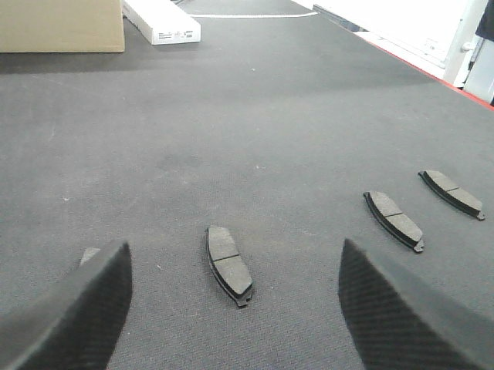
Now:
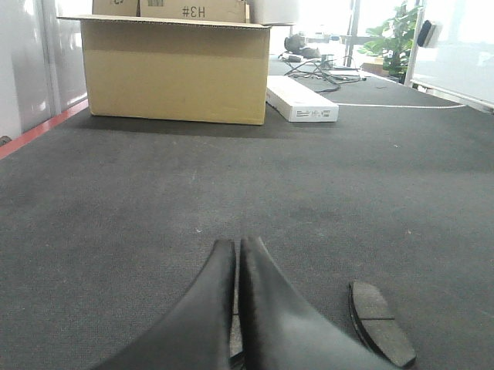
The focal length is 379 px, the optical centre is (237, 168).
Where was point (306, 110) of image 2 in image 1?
[168, 32]
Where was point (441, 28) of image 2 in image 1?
out of view
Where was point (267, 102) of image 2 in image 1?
[127, 20]
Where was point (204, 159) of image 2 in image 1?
[62, 107]
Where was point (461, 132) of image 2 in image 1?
[309, 47]
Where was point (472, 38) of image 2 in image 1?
out of view
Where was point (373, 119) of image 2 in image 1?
[235, 35]
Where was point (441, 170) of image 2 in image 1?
[288, 95]
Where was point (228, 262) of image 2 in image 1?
on the gripper
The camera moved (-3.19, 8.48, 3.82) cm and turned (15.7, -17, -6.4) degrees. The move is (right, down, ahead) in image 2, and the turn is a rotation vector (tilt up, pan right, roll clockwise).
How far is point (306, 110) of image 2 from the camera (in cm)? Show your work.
Same point in image 1: (168, 32)
Lens distortion: small
Corrected for the turn = (168, 32) rotated by (-15.7, 17, 6.4) degrees = (292, 142)
Shift in y = 142 - 110 = 32 px
Pixels from centre = 142 - 168 = -26 px
Depth = (focal length * move down - pixels from centre * move ahead) / shift = (379 * 8.48 - (-26) * 3.82) / 32 = (3213.92 - (-99.32)) / 32 = 3313.24 / 32 = 103.5 cm
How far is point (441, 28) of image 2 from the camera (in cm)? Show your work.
Same point in image 1: out of view, so can't triangulate
Estimated depth ~ 161.3 cm
